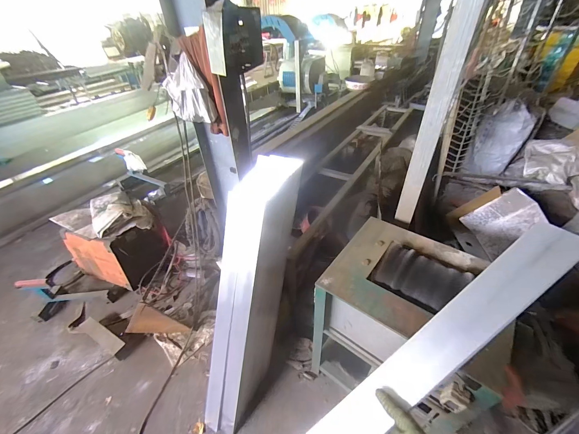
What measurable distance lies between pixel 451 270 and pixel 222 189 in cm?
113.5

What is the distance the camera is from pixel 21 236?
5.740ft

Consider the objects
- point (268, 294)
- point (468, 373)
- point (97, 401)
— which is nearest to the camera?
point (468, 373)

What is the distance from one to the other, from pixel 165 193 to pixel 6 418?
1.384 m

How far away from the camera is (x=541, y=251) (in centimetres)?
45.3

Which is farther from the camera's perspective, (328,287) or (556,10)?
(556,10)

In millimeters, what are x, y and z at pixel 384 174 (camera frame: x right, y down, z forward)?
(796, -358, 2121)

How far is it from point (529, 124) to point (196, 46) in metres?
2.311

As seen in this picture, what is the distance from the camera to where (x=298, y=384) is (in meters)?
1.315

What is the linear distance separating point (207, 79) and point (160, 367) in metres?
1.467

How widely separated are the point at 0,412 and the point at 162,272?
941mm

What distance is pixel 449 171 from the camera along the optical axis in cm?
178.8

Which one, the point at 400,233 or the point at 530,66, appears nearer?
the point at 400,233

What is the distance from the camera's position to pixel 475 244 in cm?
154.5

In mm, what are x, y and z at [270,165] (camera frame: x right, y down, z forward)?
(-77, -207, 1024)

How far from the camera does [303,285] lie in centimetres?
156.3

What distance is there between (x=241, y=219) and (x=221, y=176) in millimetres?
550

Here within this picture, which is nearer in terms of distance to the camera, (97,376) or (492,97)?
(97,376)

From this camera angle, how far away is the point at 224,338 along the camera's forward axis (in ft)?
3.468

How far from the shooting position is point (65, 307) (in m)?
1.619

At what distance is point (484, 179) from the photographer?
2042 mm

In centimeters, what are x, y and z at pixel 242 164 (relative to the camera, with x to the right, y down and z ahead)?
(-22.8, -25.8, 123.7)

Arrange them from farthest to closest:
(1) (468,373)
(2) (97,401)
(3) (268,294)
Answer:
1. (2) (97,401)
2. (3) (268,294)
3. (1) (468,373)
